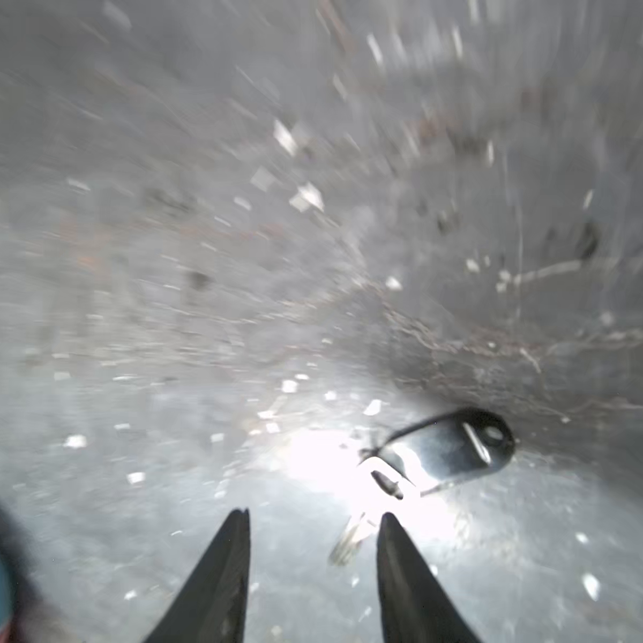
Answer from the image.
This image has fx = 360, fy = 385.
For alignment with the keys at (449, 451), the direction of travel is right.
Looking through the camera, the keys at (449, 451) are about 12.9cm away.
